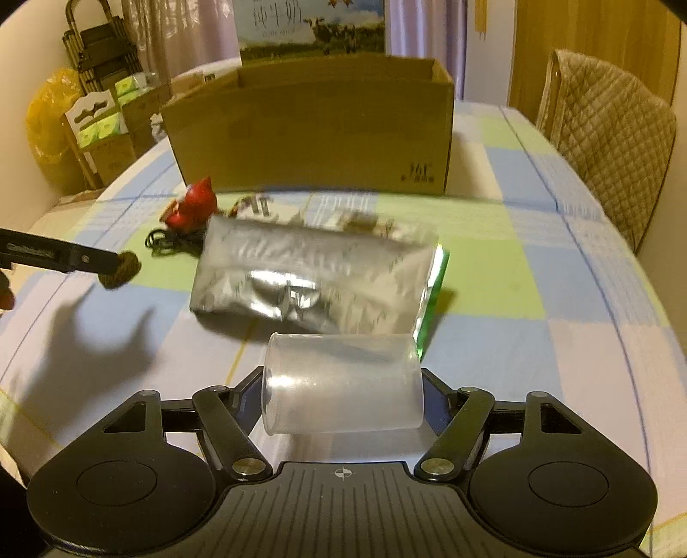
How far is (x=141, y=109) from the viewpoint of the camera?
3.146 feet

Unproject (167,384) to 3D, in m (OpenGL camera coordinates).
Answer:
(-0.125, -0.062, -0.201)

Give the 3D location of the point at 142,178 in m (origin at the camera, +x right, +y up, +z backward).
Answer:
(-0.348, 0.208, -0.456)

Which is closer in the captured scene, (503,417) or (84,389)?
(503,417)

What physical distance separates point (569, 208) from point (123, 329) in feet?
1.64

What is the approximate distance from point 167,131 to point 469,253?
375 mm

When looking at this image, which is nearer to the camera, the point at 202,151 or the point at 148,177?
the point at 202,151

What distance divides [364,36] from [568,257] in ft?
1.54

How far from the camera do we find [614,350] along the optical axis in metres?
0.19

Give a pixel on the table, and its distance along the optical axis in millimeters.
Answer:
[580,265], 252 millimeters

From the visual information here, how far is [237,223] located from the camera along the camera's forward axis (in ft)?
0.77

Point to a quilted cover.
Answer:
[610,137]

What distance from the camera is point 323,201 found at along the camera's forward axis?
34.6cm

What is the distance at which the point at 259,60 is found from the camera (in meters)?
0.47

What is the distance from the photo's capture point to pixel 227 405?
95 millimetres

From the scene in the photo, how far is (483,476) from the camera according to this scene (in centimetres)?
5.2

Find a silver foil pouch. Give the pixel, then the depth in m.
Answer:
(309, 278), 0.198 m

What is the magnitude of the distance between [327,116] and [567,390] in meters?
0.32

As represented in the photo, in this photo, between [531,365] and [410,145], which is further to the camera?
[410,145]

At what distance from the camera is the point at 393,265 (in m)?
0.21

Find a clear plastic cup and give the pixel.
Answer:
[341,382]
